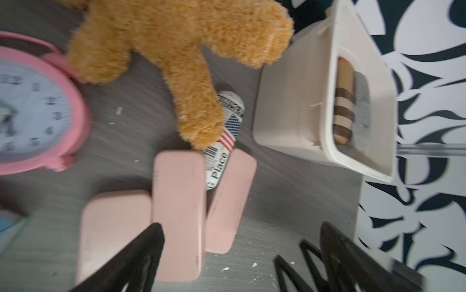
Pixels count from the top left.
Along the approach vector, what's the offset from the TCP to the pink alarm clock? Use a full sentence.
Answer: The approach-axis offset between the TCP and the pink alarm clock is 8 centimeters.
hmm, the pink alarm clock... left of my hand or right? Use a full sentence.
Answer: Relative to my fingers, the pink alarm clock is on my left.
